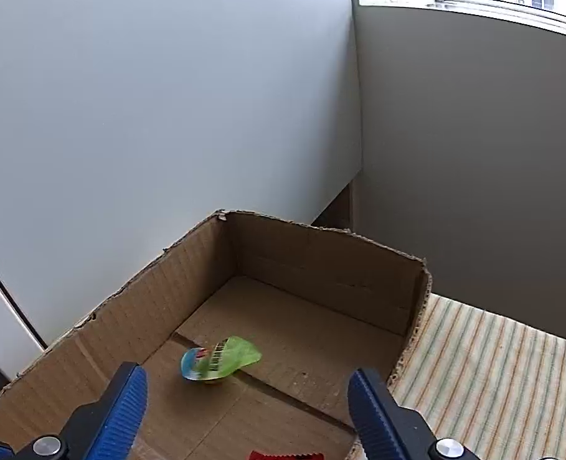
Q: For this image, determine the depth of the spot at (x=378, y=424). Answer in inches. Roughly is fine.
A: 3 in or so.
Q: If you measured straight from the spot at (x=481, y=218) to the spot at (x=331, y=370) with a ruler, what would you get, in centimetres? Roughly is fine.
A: It comes to 53 cm.
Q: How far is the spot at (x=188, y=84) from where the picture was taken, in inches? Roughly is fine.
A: The depth is 13 in.
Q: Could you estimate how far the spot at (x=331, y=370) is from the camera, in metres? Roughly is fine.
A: About 0.23 m from the camera.
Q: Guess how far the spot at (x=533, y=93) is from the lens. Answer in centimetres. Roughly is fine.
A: 47 cm or so.
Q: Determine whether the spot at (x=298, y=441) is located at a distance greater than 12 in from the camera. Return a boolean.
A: false
